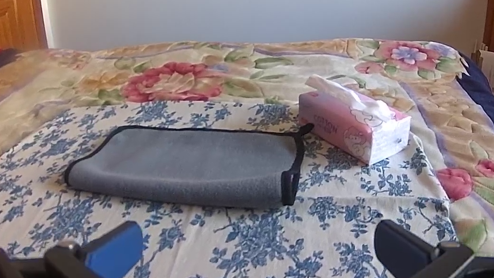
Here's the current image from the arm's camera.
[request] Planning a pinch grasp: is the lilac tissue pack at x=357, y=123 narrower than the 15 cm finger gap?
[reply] Yes
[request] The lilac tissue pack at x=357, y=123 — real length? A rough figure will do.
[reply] 17 cm
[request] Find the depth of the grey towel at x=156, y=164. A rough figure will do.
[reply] 44 cm
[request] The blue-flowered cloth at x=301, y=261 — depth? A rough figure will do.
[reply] 31 cm
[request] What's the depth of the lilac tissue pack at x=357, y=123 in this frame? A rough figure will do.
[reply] 44 cm
